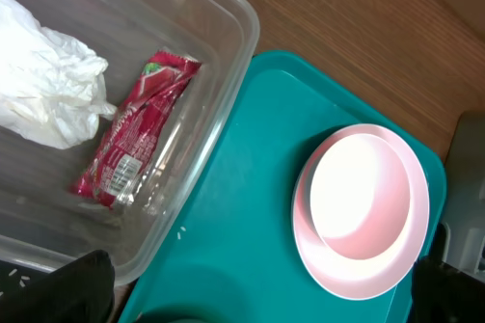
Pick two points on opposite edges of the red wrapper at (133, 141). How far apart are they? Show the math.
Real size ~ 13.3 cm
Endpoints: (99, 201), (182, 57)
Apparent size = sqrt((182 - 99)**2 + (201 - 57)**2) = 166 px
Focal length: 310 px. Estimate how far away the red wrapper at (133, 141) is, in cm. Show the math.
Distance from the camera = focal length * real size / apparent size = 310 * 13.3 / 166 = 24.8 cm
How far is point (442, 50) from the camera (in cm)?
42.4
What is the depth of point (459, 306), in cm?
7.4
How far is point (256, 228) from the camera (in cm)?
30.6
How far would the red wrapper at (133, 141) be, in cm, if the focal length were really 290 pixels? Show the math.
Distance from the camera = focal length * real size / apparent size = 290 * 13.3 / 166 = 23.2 cm
